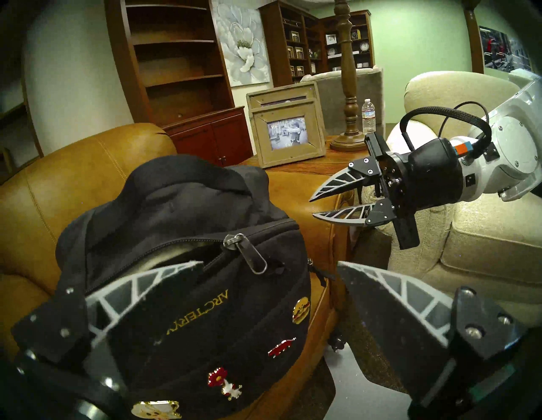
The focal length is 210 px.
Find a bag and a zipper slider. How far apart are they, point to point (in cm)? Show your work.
Bag: at (202, 346), depth ≈ 13.5 cm
Zipper slider: at (253, 257), depth ≈ 15.3 cm
Gap in the image plane ≈ 7.1 cm
Depth gap = 15.3 − 13.5 = 1.8 cm
Straight-line distance = √(gap in the image plane² + depth gap²) = √(7.1² + 1.8²) = 7.3 cm
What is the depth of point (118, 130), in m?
0.715
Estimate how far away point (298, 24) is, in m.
2.826
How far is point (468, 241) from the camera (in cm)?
48.4
